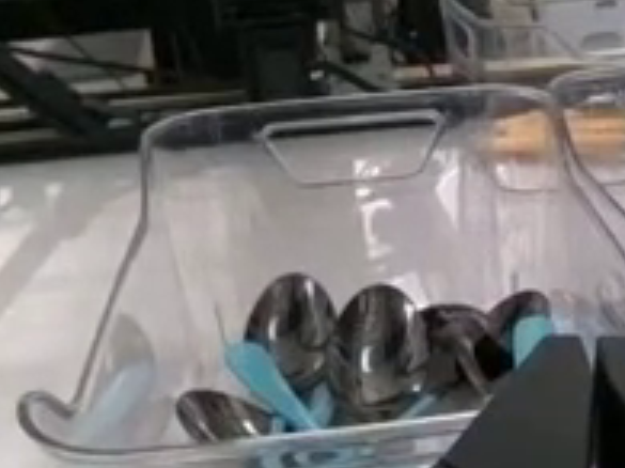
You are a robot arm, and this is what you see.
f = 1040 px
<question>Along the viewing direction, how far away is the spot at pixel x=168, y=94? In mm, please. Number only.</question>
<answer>781</answer>
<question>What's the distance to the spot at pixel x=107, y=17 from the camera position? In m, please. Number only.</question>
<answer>1.270</answer>
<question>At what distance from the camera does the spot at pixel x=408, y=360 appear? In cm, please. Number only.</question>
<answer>41.6</answer>
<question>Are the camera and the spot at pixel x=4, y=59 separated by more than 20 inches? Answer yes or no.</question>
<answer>Yes</answer>
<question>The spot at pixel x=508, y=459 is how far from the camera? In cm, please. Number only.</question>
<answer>7.5</answer>
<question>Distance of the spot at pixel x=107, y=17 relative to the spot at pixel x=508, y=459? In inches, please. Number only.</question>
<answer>49.3</answer>
